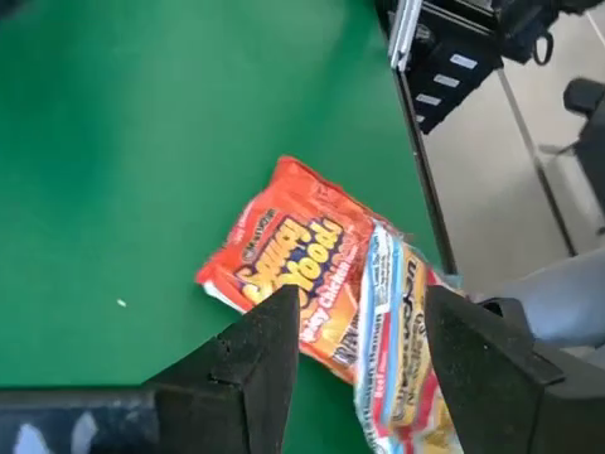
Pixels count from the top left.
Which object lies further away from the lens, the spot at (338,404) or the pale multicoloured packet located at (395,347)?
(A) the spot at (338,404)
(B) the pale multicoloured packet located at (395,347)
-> (A) the spot at (338,404)
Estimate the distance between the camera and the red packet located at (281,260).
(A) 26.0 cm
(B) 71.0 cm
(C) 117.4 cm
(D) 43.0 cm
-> (A) 26.0 cm
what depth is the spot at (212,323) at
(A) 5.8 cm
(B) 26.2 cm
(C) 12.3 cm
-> (B) 26.2 cm
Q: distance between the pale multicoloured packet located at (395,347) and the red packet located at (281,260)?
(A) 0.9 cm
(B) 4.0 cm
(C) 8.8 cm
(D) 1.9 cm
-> (C) 8.8 cm
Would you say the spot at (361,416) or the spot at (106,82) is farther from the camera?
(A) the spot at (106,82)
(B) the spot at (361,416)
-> (A) the spot at (106,82)
